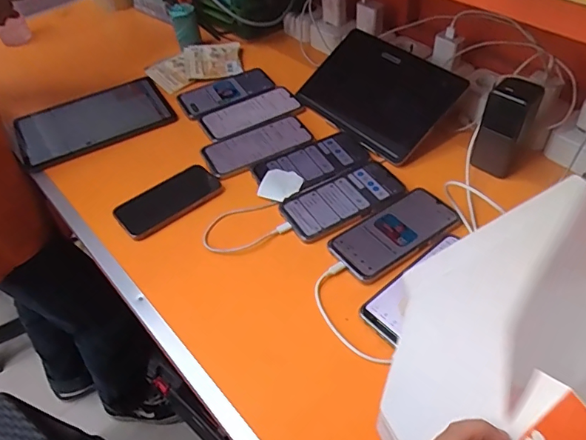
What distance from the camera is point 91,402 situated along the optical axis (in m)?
1.408

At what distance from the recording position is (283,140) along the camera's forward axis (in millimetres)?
737

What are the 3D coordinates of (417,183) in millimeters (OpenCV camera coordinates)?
(176, -52, 661)

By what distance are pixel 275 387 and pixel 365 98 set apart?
0.472 m

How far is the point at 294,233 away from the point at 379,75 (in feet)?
1.037

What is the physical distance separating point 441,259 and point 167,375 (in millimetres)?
902

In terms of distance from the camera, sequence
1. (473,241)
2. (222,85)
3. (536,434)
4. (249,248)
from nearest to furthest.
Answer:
(536,434), (473,241), (249,248), (222,85)

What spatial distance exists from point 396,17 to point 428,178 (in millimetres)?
353

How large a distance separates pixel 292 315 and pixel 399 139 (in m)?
0.307

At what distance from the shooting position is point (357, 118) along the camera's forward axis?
746 millimetres

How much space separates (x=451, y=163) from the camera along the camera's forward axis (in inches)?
27.38

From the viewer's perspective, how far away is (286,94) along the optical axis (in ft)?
2.680

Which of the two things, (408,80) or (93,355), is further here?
(93,355)

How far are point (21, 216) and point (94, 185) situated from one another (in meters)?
0.181

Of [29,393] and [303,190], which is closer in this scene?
[303,190]

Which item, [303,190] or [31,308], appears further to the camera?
[31,308]

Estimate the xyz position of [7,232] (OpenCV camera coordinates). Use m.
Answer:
(-0.470, 0.020, 0.770)

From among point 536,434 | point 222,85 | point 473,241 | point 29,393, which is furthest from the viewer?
point 29,393

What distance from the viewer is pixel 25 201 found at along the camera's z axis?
74.8 centimetres

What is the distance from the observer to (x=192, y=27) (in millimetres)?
912

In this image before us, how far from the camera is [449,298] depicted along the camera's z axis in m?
0.315

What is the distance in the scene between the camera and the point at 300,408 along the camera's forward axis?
0.715 metres

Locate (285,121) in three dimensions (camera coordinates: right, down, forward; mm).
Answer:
(-12, -161, 769)
